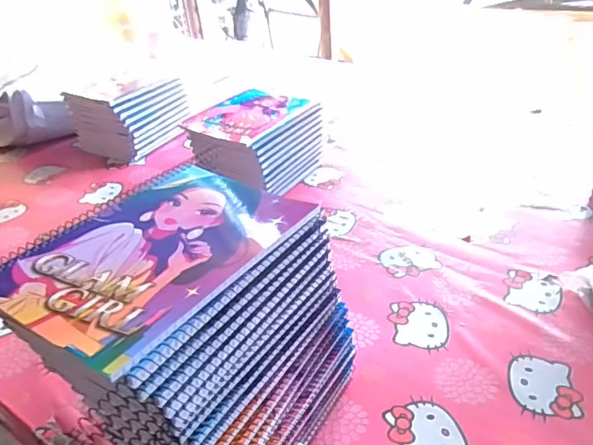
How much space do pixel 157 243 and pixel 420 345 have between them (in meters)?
0.341

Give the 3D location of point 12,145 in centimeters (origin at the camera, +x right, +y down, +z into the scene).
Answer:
(-59.7, -15.5, 111.1)

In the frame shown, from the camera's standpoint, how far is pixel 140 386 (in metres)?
0.269

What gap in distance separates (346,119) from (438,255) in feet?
1.902

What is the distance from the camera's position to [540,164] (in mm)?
934

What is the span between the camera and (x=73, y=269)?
0.346 m

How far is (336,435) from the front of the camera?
46.5 cm

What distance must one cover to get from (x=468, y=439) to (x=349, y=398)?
127 mm

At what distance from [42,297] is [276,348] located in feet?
0.550

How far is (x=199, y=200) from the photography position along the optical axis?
41.1 centimetres

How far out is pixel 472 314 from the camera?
594mm

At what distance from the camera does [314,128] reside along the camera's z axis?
35.93 inches

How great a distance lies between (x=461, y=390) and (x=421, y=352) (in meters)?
0.066

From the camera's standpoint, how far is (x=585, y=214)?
2.509 ft

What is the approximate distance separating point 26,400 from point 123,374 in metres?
0.362

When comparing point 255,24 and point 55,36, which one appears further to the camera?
point 255,24

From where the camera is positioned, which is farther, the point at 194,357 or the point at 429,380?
the point at 429,380

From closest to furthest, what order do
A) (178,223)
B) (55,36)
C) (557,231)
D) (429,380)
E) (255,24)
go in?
(178,223), (429,380), (557,231), (55,36), (255,24)

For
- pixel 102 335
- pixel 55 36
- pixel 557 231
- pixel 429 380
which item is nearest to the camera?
pixel 102 335

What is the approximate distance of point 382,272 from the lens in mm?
681

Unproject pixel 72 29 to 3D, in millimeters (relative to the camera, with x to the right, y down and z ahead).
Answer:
(-680, -581, 1644)

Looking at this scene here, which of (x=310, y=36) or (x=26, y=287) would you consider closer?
(x=26, y=287)

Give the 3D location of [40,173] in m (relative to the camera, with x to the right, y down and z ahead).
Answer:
(-0.493, -0.087, 1.006)
